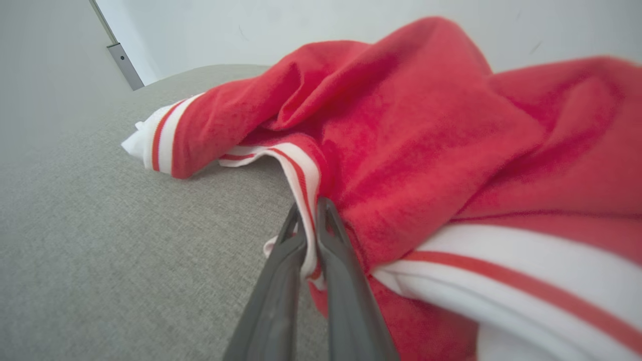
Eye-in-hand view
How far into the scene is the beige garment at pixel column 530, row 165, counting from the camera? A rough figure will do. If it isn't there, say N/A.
N/A
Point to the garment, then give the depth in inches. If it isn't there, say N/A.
column 412, row 135, 4 in
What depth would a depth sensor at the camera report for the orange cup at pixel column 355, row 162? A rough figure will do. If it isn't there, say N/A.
N/A
